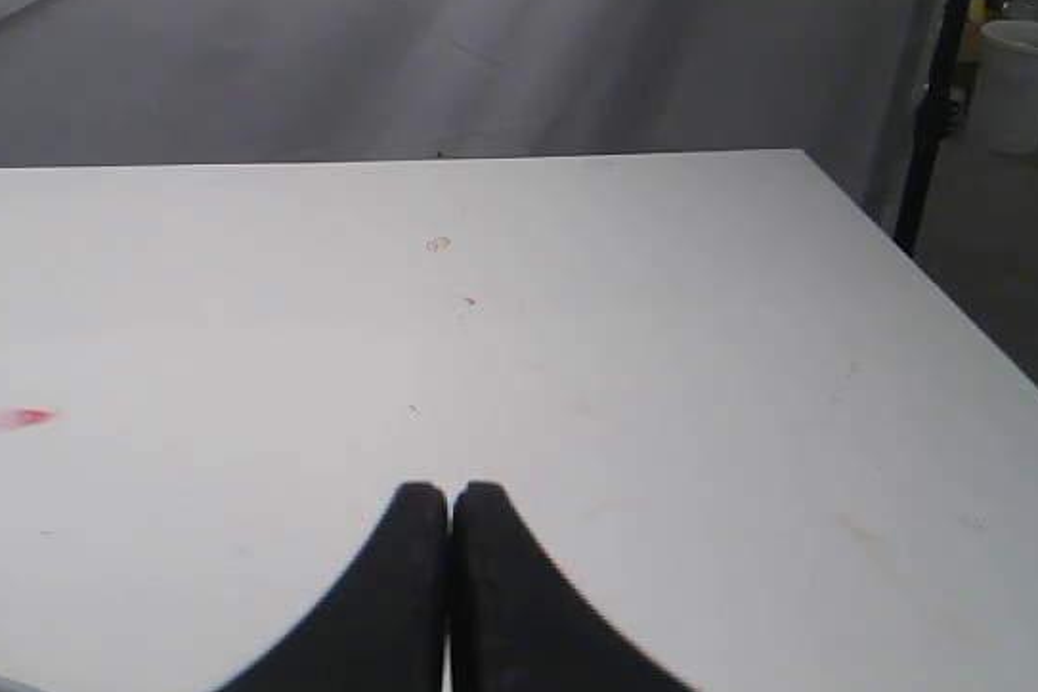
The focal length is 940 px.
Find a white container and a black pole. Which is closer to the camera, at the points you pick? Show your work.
White container: at (1016, 86), depth ≈ 249.7 cm
Black pole: at (939, 88), depth ≈ 91.0 cm
Depths: 91.0 < 249.7
Closer to the camera: black pole
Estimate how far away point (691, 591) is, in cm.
34.5
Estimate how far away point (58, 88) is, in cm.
91.5
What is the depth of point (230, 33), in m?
0.906
